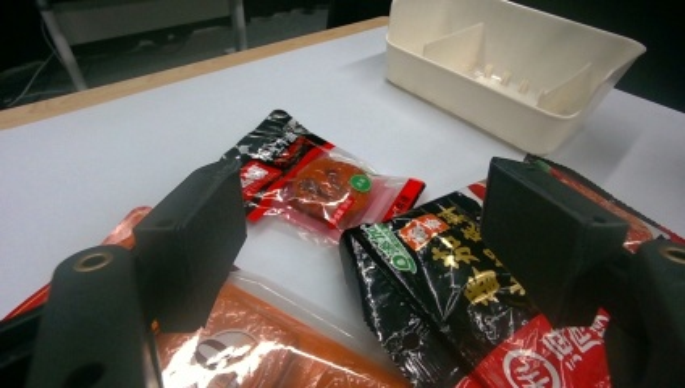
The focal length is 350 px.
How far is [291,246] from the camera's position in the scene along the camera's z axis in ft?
0.807

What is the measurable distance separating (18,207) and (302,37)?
43.8 cm

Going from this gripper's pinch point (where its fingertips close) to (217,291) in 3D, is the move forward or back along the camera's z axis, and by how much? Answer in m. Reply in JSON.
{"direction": "back", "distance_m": 0.022}

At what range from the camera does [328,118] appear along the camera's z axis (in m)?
0.370

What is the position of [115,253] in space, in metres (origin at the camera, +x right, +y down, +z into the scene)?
(-0.045, 0.012, 0.069)

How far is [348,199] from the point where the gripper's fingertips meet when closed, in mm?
150

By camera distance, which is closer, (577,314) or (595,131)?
(577,314)

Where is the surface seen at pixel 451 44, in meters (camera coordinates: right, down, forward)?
(0.132, -0.182, 0.423)

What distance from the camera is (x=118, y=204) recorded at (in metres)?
0.259

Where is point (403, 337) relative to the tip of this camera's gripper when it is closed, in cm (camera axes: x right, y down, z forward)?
(2.7, 7.8, 7.3)

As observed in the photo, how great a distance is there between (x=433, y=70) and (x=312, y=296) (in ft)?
0.901

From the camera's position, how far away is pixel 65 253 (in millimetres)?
226

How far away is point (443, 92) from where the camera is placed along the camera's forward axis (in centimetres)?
38.1

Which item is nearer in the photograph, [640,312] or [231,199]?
[640,312]

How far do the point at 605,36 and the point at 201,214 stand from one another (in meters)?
0.453

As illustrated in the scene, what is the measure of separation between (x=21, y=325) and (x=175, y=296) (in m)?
0.024

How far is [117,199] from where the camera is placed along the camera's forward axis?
0.263 m

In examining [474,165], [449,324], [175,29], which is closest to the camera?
[449,324]

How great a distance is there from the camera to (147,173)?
0.937 feet

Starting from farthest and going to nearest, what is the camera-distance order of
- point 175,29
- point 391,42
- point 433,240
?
point 175,29 → point 391,42 → point 433,240

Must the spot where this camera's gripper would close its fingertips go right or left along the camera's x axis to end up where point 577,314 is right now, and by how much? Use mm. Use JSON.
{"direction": "right", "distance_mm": 47}

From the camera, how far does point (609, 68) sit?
0.369 meters

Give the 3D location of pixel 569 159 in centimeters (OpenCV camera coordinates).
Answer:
(23.1, -3.6, 35.4)

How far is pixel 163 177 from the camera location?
28.5 centimetres

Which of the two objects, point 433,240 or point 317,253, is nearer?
point 433,240

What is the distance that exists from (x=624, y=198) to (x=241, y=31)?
182.2 centimetres

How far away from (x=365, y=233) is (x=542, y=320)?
10.9cm
